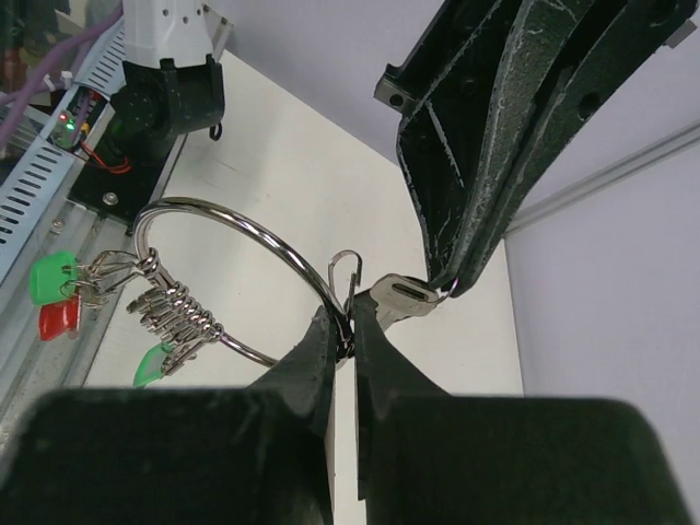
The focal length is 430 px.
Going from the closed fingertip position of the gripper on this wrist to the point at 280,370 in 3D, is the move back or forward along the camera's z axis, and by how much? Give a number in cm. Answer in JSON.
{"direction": "back", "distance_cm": 6.0}

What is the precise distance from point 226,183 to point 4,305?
275 millimetres

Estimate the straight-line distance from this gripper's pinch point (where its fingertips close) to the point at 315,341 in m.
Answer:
0.04

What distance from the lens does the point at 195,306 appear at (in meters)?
0.17

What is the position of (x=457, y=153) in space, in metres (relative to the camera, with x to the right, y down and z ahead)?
(0.041, -0.043, 0.163)

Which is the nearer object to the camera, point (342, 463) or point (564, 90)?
point (564, 90)

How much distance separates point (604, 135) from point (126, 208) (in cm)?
80.6

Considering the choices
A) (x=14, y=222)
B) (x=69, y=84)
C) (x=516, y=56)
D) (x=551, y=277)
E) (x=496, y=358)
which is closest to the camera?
(x=516, y=56)

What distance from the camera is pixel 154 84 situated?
0.38 metres

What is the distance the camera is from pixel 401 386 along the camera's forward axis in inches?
3.15

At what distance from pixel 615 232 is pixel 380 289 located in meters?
0.81

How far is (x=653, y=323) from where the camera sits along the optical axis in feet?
2.28

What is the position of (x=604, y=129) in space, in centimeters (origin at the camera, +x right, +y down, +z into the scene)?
(46.3, -24.9, 77.3)

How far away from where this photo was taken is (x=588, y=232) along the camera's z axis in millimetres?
850

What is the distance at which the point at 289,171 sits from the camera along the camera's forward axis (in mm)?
633

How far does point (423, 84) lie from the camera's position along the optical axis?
0.620ft

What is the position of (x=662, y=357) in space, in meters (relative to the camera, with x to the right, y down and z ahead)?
(0.492, 0.145, 0.666)

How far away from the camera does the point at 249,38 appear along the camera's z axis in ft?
2.28

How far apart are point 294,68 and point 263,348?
49.8 centimetres

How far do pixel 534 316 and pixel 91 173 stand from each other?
0.81 meters

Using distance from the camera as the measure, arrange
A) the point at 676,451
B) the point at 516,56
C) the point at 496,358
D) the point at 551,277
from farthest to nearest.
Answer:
the point at 551,277 > the point at 496,358 > the point at 676,451 > the point at 516,56

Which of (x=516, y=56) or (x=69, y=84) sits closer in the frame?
(x=516, y=56)

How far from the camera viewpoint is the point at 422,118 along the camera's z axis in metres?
0.18

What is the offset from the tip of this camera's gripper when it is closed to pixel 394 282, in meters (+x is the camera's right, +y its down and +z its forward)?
(0.017, -0.011, 0.009)

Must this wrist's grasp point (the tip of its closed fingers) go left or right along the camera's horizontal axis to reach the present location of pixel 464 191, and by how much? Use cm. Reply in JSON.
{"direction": "right", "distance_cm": 4.2}

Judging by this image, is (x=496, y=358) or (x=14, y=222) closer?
(x=14, y=222)

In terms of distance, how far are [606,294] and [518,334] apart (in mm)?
185
